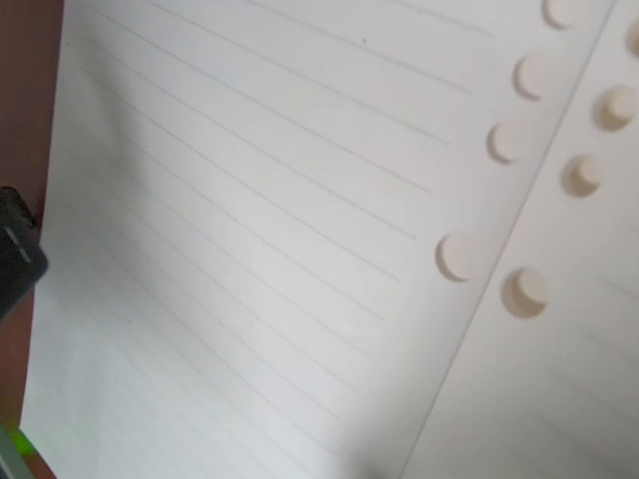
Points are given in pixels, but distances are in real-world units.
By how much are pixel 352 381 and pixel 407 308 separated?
2.1 cm

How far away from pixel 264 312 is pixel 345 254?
0.03m

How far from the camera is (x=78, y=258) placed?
0.17 metres

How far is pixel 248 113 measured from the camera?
0.371 feet

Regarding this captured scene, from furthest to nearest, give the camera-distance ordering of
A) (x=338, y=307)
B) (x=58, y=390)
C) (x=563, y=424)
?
(x=58, y=390) > (x=338, y=307) > (x=563, y=424)

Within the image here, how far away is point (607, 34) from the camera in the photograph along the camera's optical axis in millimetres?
68

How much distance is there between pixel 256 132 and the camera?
112 mm

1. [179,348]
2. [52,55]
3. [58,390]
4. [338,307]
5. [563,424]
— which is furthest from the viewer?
[58,390]

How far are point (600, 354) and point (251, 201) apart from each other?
7.7 cm

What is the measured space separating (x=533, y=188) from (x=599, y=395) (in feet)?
0.11

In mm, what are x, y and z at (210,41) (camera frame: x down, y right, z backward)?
(-40, -23, -119)

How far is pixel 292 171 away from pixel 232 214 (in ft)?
0.07

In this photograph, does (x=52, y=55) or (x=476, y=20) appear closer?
(x=476, y=20)

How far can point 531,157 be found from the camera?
0.248ft

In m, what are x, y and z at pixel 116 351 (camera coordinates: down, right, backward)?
(0.033, -0.060, -0.158)

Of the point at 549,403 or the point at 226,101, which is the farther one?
the point at 226,101

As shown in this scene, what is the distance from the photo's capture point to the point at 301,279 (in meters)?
0.11

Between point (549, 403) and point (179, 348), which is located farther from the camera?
point (179, 348)

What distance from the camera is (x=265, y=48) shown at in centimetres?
10.9

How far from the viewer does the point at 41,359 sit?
19.2cm

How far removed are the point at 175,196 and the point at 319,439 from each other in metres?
0.07

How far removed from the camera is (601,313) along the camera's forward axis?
0.231ft

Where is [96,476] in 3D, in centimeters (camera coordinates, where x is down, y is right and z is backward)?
(7.7, -7.5, -17.6)
